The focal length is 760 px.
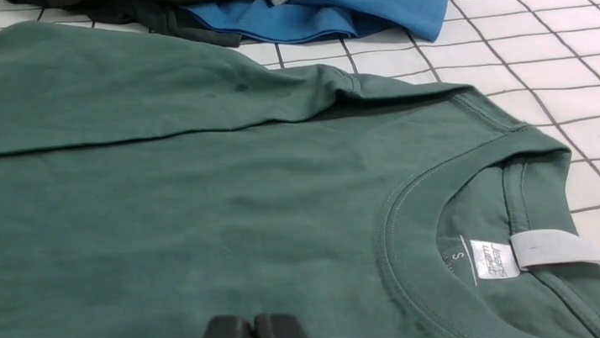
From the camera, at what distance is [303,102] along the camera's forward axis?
0.487 m

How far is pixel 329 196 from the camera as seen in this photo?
0.403m

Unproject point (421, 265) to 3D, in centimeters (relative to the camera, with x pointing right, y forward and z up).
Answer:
(5.4, 35.4, -4.4)

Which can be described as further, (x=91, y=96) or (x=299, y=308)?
(x=91, y=96)

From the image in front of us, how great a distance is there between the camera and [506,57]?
538 mm

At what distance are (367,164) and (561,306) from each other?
135mm

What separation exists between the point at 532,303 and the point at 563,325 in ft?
0.051

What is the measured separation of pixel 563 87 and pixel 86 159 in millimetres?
299

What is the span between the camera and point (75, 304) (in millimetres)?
333

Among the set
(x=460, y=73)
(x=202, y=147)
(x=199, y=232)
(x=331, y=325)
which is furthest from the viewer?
(x=460, y=73)

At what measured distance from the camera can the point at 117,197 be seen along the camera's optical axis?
401 millimetres

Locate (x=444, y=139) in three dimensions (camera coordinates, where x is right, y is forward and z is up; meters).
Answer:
(0.082, 0.449, 0.017)

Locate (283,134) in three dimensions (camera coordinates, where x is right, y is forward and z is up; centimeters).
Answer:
(-1.0, 45.5, 2.1)

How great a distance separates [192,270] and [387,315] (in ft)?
0.301

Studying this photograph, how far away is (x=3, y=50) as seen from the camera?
52.7 centimetres

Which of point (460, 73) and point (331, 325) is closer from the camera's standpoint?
point (331, 325)

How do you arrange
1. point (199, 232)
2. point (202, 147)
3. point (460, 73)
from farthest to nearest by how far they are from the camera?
1. point (460, 73)
2. point (202, 147)
3. point (199, 232)

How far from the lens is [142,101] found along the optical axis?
491 mm

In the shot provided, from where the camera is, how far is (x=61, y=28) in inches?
21.05

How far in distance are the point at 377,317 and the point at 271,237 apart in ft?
0.234

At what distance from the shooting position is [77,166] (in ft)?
1.402

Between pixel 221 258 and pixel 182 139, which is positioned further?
pixel 182 139

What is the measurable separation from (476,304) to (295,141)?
0.518ft
